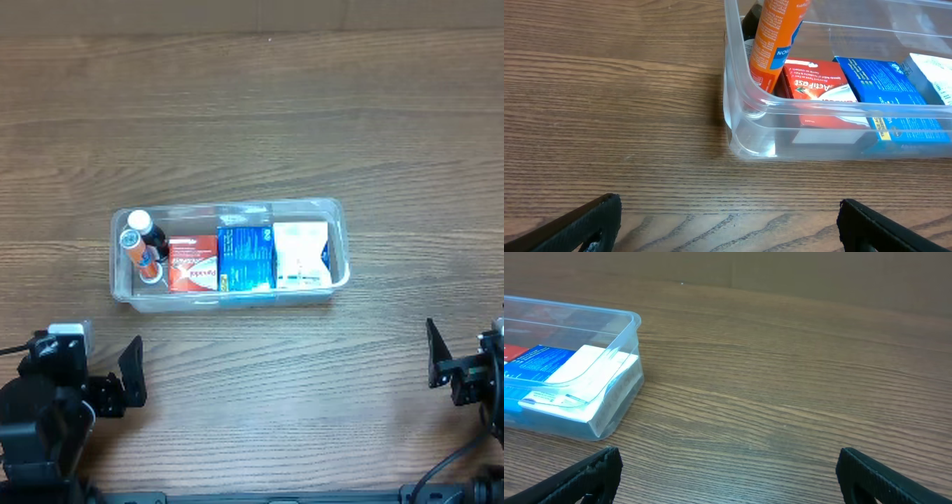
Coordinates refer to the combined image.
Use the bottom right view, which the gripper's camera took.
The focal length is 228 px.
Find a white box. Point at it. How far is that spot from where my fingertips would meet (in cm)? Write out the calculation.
Where the fingertips would meet: at (725, 460), depth ≈ 9.5 cm
White box: at (581, 385), depth ≈ 21.1 cm
Ahead = object depth - fingertip depth = 21.1 - 9.5 = 11.6 cm
Right of the fingertips ≈ -13.5 cm
Down from the fingertips ≈ -2.7 cm
Straight-line distance = √(ahead² + right² + down²) = √(11.6² + (-13.5)² + (-2.7)²) = 18.0 cm
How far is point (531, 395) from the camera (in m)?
0.236
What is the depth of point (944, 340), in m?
0.450
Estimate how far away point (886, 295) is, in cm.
52.4
